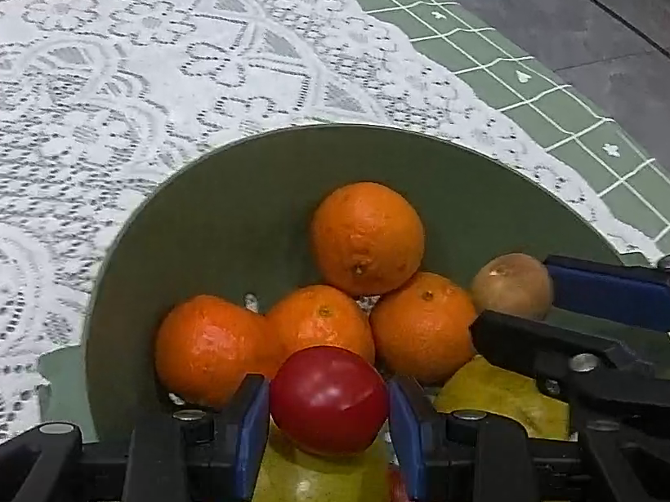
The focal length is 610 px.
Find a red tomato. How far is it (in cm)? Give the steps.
Position in the image: (329, 399)
Edges: (282, 366), (374, 435)
Span in the image = √((374 − 282)² + (435 − 366)²) = 115 px
Real span ≈ 2.9 cm
Depth = focal length × real span / span in the image = 610 × 2.9 / 115 = 15.4 cm
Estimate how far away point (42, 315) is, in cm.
24.0
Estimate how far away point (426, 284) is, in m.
0.249
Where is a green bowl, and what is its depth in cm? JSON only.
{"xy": [203, 224], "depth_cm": 21.2}
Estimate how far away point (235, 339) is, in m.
0.196
